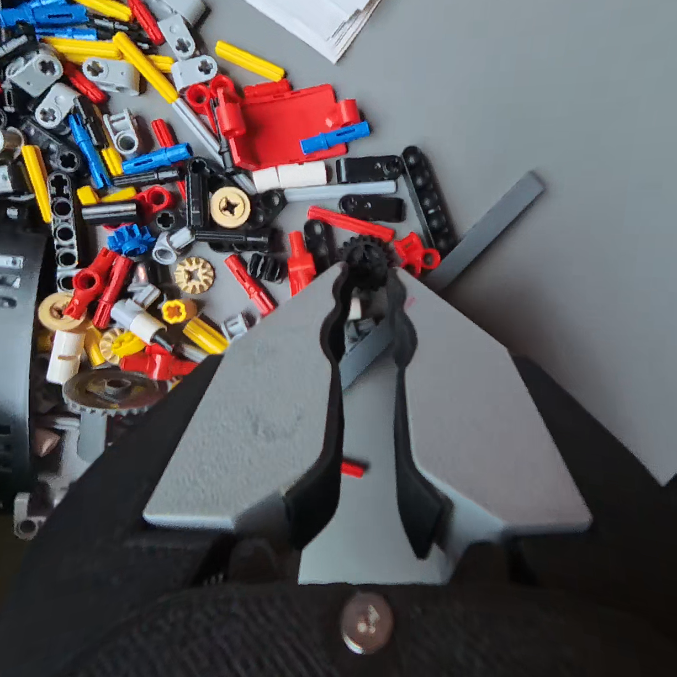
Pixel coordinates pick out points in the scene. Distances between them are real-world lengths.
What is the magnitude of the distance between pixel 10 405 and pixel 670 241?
241mm

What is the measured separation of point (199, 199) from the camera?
0.468ft

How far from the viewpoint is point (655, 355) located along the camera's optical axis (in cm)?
17.1

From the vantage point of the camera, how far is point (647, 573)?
5.7cm

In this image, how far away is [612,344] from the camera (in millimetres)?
170

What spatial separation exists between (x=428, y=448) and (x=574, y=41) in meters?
0.17

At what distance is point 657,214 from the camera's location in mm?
163

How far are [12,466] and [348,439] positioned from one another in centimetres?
10.9

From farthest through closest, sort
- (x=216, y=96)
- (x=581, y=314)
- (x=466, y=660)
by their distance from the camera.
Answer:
(x=581, y=314) → (x=216, y=96) → (x=466, y=660)

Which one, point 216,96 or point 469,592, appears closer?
point 469,592

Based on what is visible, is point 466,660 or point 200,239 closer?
point 466,660

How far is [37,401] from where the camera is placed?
0.16 metres

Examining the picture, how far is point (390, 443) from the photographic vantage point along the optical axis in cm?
17.1

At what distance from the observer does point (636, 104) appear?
0.517 ft

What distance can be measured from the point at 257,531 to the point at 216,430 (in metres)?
0.02

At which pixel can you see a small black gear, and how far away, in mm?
(362, 255), 155 mm

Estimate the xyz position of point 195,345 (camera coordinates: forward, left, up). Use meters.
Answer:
(0.162, 0.049, -0.002)

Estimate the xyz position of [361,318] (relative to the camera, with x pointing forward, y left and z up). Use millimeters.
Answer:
(163, -10, 8)
